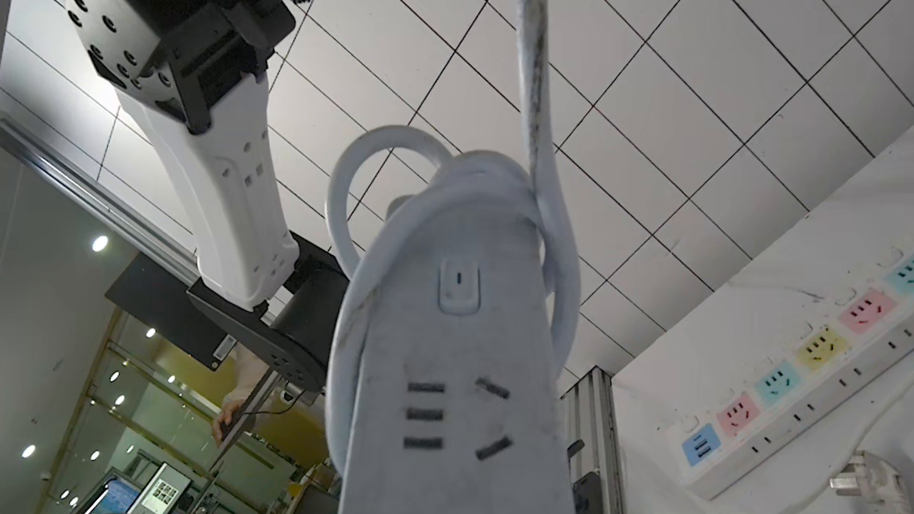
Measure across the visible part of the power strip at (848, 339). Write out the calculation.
True size ≈ 6.7 cm
Edges: (824, 307), (876, 375)
Apparent size = sqrt((876 - 824)^2 + (375 - 307)^2) = 86 px
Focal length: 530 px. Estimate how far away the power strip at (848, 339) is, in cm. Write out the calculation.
Distance = focal length * true size / apparent size = 530 * 6.7 / 86 = 41.3 cm
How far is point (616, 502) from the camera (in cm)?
58.9
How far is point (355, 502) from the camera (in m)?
0.097
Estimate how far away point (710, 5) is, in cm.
57.1
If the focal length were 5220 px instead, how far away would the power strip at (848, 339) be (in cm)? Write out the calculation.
Distance = focal length * true size / apparent size = 5220 * 6.7 / 86 = 406.7 cm
